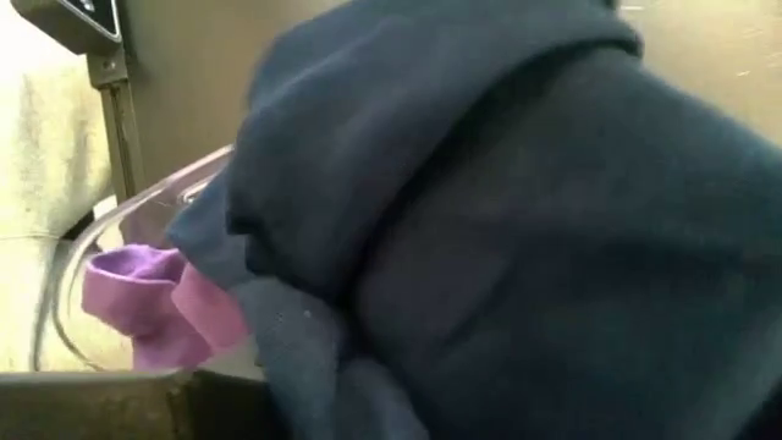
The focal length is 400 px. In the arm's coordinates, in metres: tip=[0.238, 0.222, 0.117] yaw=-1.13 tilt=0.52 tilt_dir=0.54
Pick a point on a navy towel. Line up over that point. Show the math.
Navy towel: pixel (489, 220)
Spot straight below the gripper: (435, 290)
Error right in the picture ≈ 0.008 m
Error up in the picture ≈ 0.012 m
Picture right, in the arm's axes = (cos(yaw), sin(yaw)) = (cos(-1.13), sin(-1.13)) = (0.427, -0.904)
Picture up, in the arm's axes = (-sin(yaw), cos(yaw)) = (0.904, 0.427)
Move = error right · picture right + error up · picture up = 0.008 · (0.427, -0.904) + 0.012 · (0.904, 0.427) = (0.014, -0.002) m
Target = tip + move = (0.238, 0.222) + (0.014, -0.002) = (0.252, 0.220) m
Length of the move = √(0.014² + (-0.002)²) = 0.014 m
Lined up already (within 0.02 m)? 0.014 < 0.02, so yes
